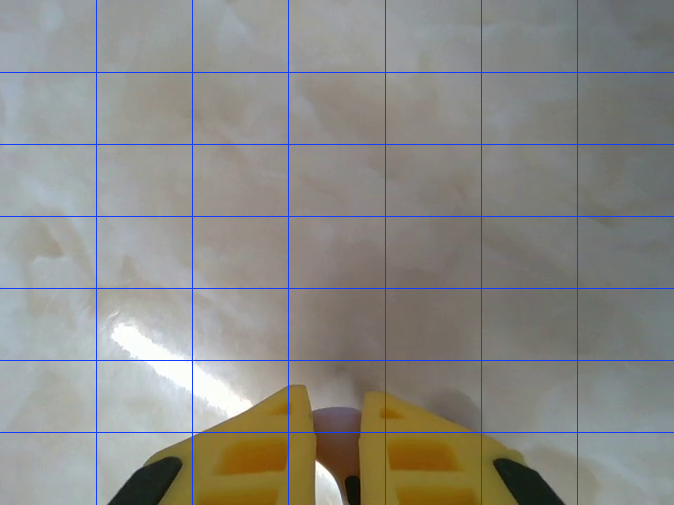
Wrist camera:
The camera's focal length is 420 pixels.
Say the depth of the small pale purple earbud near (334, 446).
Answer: About 4 inches
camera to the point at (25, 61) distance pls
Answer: About 4 inches
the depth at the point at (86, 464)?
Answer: About 5 inches
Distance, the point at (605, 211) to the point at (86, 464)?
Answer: About 6 inches
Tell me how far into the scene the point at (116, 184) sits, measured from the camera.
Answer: About 4 inches
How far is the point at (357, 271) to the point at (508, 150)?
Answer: About 2 inches
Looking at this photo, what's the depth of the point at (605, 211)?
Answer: About 4 inches
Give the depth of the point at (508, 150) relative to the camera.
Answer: About 4 inches
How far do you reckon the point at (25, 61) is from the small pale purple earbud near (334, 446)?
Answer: About 5 inches
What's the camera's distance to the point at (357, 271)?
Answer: About 4 inches
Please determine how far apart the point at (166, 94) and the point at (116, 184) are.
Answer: About 1 inch
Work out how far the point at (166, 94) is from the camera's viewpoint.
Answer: About 4 inches
